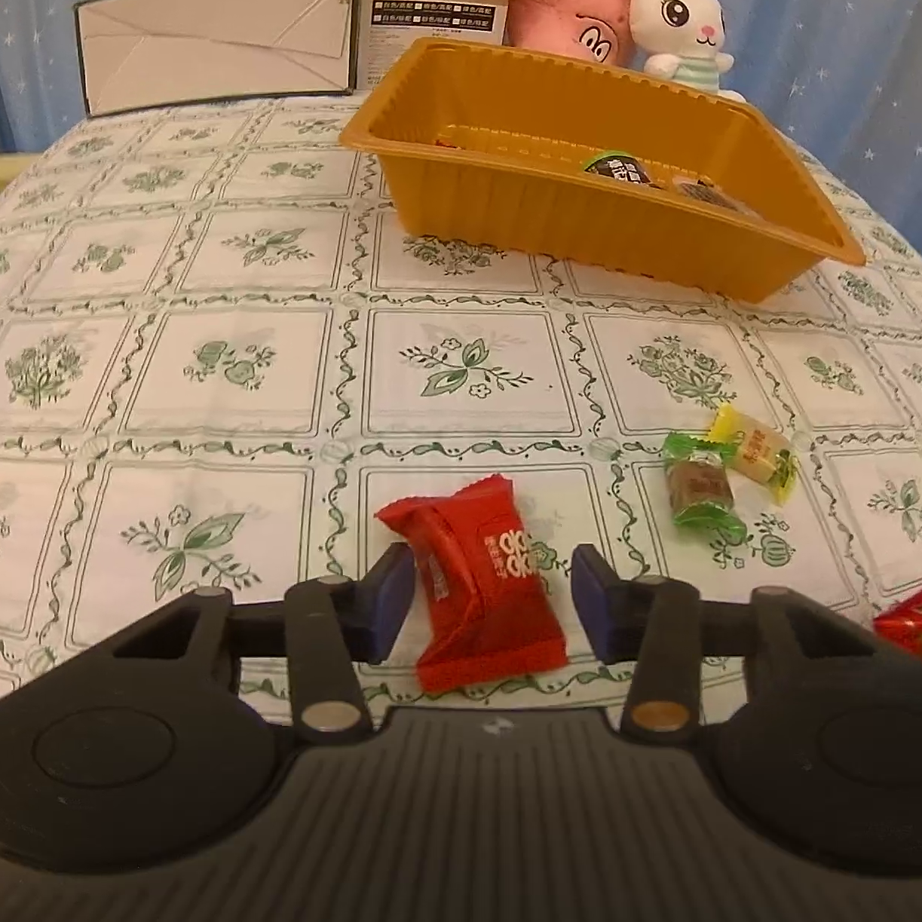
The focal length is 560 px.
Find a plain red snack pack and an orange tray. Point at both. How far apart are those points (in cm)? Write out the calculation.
Plain red snack pack: at (482, 575), depth ≈ 14.1 cm
Orange tray: at (586, 228), depth ≈ 26.1 cm
Offset across the image ≈ 14.1 cm
Depth offset = 26.1 - 14.1 = 12.0 cm
Straight-line distance = √(offset across the image² + depth offset²) = √(14.1² + 12.0²) = 18.5 cm
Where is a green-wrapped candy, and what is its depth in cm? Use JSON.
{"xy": [699, 485], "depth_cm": 19.0}
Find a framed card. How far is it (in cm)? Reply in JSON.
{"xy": [209, 47], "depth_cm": 36.1}
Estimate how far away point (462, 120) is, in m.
0.374
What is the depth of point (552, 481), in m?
0.200
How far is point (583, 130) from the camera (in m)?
0.377
